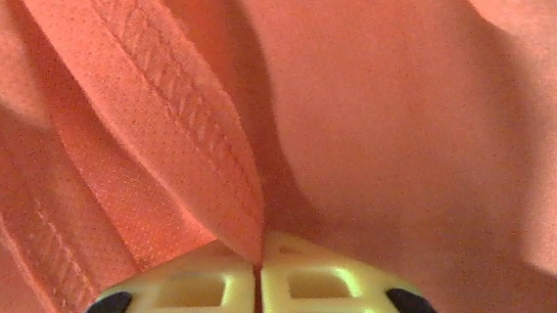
Prompt: Would you say the wrinkly orange-red t-shirt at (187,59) is less than 0.03 meters from the gripper's fingertips? Return a boolean.
Response: False

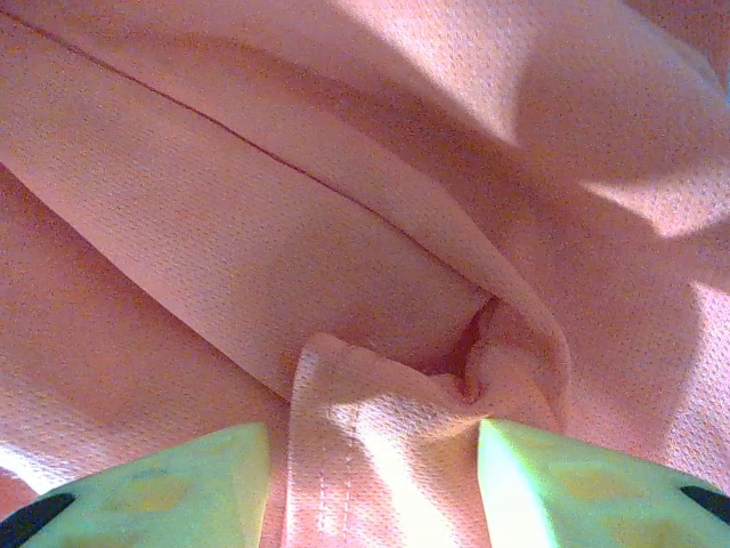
Prompt: Would you say the cloth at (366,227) is less than 0.03 meters from the gripper's fingertips? Return a boolean.
Response: False

